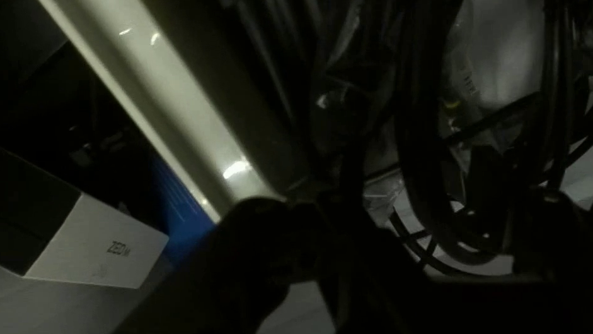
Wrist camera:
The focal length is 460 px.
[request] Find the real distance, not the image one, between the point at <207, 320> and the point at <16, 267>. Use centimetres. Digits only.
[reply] 17.2
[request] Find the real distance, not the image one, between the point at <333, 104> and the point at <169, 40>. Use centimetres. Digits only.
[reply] 4.9
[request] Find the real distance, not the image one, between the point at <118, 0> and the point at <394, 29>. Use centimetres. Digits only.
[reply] 7.5
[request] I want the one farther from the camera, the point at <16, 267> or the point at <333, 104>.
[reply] point at <16, 267>
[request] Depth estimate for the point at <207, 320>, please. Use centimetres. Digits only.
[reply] 8.5
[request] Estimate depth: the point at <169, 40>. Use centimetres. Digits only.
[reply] 12.4
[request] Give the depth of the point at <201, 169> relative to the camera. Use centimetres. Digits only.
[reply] 13.8
